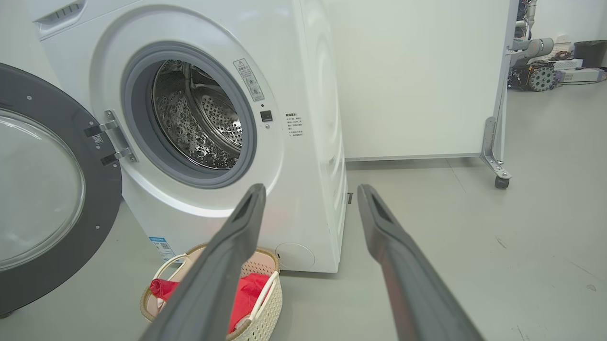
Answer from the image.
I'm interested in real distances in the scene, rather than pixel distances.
The distance separating point (215, 48) and point (480, 103) is roughly 93.3 centimeters.
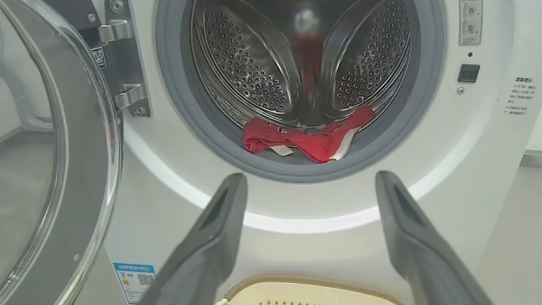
The distance separating point (444, 101) and point (511, 153) is roughly 10.8 centimeters.
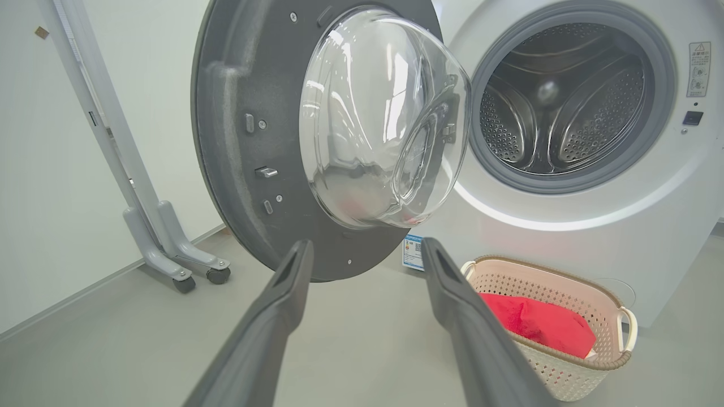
The distance separating point (572, 21) and point (647, 153) is roughly 24.4 centimeters.
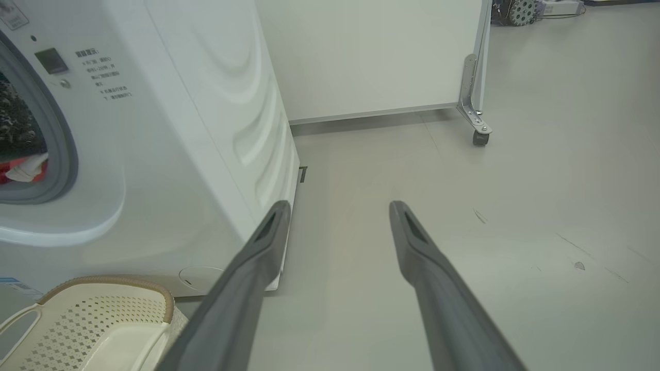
The distance separating point (213, 84) and point (176, 323) is roughly 33.8 centimeters.
